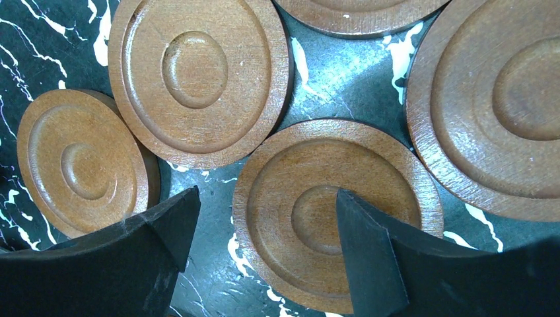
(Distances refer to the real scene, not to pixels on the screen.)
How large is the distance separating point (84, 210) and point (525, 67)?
26.4 cm

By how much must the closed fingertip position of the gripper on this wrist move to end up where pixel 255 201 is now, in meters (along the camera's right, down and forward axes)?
(-0.006, 0.005, 0.014)

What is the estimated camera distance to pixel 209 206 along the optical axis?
181mm

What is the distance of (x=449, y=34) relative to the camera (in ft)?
0.386

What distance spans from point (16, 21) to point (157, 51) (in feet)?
0.388

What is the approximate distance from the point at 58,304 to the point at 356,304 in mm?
96

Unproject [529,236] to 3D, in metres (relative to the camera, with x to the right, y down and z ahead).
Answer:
(0.119, 0.036, 0.135)

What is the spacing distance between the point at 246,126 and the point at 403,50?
0.085 metres

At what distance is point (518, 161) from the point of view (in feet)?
0.400

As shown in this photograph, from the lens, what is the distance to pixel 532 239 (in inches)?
5.32

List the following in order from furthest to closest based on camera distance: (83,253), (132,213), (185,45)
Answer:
(132,213)
(185,45)
(83,253)

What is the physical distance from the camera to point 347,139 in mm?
138

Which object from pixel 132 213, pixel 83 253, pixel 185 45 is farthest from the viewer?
pixel 132 213

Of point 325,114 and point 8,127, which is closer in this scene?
point 325,114

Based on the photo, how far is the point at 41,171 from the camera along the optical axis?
0.201 m

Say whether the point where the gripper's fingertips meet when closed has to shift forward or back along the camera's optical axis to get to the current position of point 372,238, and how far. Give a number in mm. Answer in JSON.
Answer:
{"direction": "back", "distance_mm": 58}

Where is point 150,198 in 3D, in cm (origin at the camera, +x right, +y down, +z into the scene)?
(-8.3, 2.4, 18.1)

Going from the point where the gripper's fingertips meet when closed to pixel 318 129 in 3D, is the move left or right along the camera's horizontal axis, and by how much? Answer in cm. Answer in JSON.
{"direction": "right", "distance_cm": 2.7}

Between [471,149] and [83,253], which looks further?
[471,149]

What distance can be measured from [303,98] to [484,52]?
8.0 centimetres

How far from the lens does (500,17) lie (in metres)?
0.113

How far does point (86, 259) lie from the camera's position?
0.063 meters

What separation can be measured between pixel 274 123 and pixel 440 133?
3.07 inches

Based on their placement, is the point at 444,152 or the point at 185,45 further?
the point at 185,45

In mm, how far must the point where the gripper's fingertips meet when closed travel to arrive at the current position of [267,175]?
13

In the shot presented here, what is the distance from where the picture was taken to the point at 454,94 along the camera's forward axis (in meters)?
0.123

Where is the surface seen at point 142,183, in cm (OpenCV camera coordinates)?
(-8.5, 1.4, 17.7)
